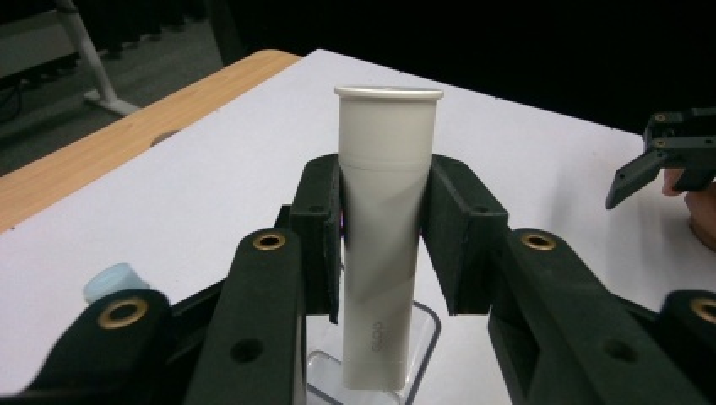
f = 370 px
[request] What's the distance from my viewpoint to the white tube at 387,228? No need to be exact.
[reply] Roughly 10cm from the viewpoint.
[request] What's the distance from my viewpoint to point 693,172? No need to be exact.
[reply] Roughly 23cm from the viewpoint.
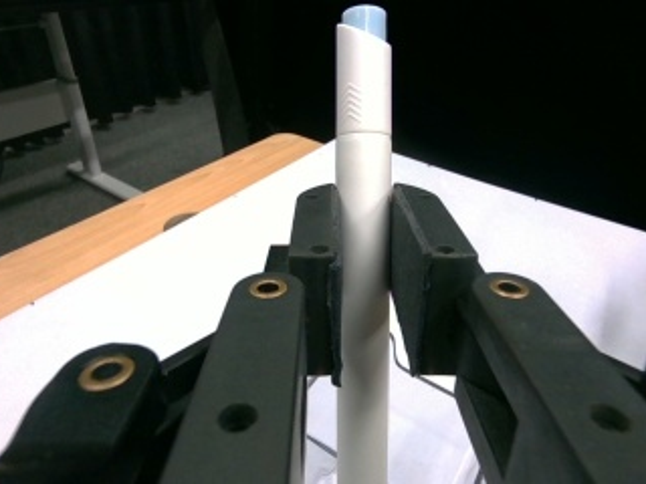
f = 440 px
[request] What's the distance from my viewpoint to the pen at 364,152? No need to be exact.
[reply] Roughly 9cm from the viewpoint.
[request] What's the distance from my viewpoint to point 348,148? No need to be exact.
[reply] Roughly 9cm from the viewpoint.
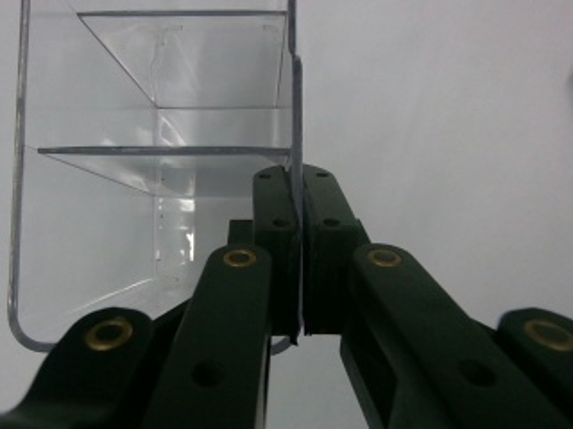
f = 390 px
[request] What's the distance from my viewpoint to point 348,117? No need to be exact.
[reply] Roughly 19cm from the viewpoint.
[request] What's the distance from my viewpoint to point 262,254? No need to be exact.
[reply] Roughly 8cm from the viewpoint.
